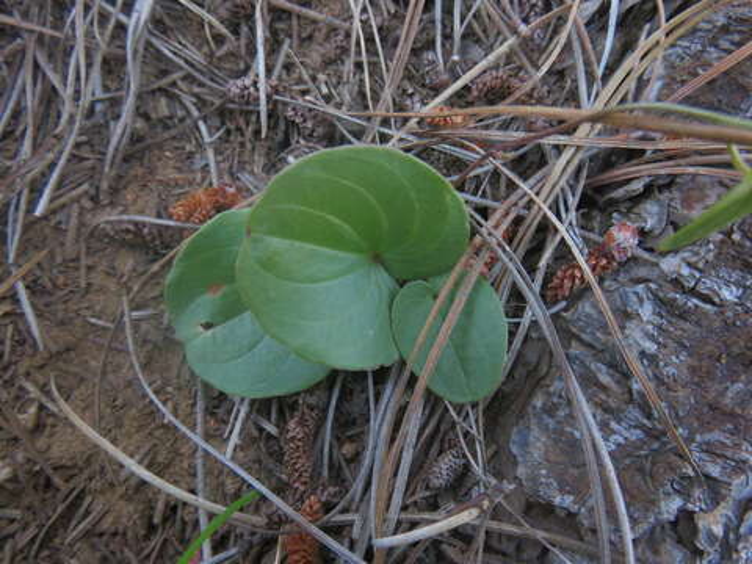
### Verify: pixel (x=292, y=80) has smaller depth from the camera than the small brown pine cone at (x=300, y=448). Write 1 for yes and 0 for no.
0

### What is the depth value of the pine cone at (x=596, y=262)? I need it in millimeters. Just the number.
143

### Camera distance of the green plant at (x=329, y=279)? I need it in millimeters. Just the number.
141

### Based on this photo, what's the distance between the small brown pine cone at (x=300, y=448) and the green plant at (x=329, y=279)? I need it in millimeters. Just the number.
36

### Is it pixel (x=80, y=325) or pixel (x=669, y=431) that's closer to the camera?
pixel (x=669, y=431)

